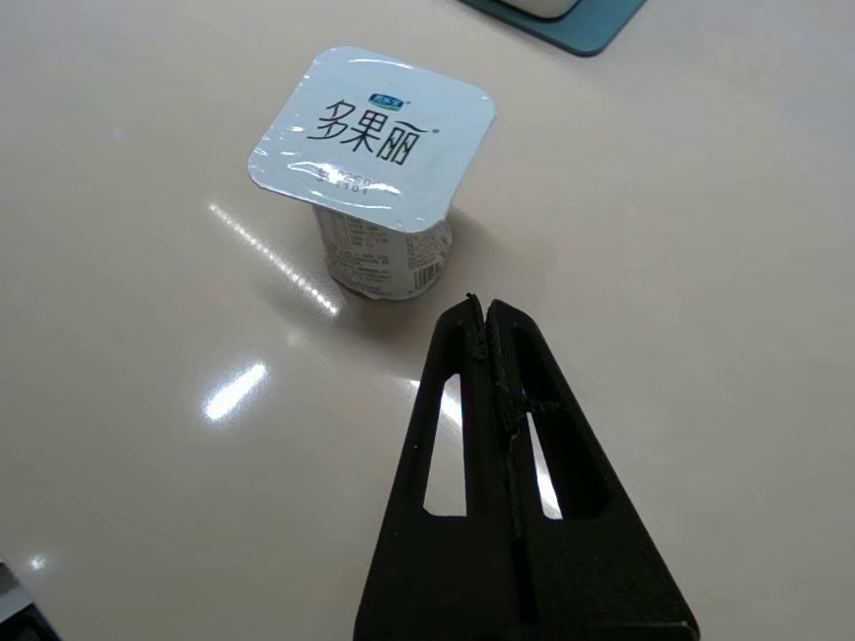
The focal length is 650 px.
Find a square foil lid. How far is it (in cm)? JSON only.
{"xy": [375, 159], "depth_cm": 20.8}
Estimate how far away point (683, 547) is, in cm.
20.8
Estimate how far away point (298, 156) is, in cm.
20.6
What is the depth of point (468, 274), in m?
0.258
